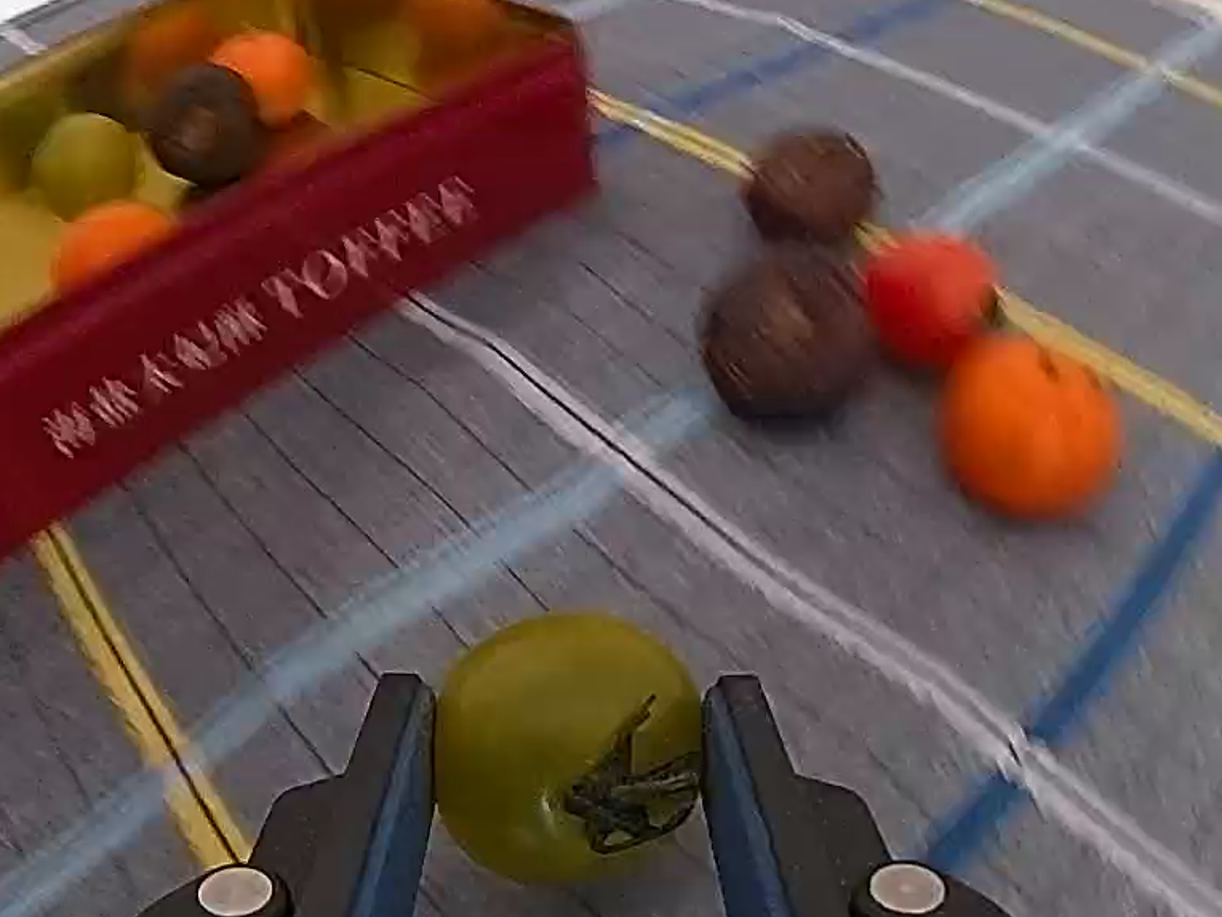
If the red fruit located at 933,285 and the green fruit located at 568,740 swapped places, which one would move rightward in the picture, the green fruit located at 568,740 or the red fruit located at 933,285?
The green fruit.
Imagine showing someone this image flipped left-to-right; which object would they see farther left, the green fruit located at 568,740 or the dark brown fruit located at 781,336?
The dark brown fruit.
If a background remover erased everything farther away than the nearer of the green fruit located at 568,740 and the dark brown fruit located at 781,336, would the green fruit located at 568,740 survive?
Yes.
If the frame were rotated by one half-turn, where would the orange located at 1030,429 sit relative to the dark brown fruit located at 781,336, left or right?
Left.
Suppose a cable pulls the green fruit located at 568,740 and the red fruit located at 933,285 toward the lens at the same speed. Does the green fruit located at 568,740 arrive first?
Yes.
